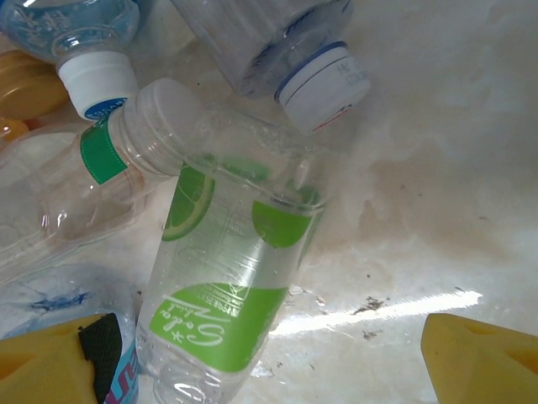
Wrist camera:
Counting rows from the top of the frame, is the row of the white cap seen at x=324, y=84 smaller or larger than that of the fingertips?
smaller
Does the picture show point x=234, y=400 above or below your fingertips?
below
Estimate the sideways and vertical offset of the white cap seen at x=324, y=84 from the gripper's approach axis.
right 1.8 cm / up 6.1 cm
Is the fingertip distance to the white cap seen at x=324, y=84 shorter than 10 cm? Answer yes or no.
yes
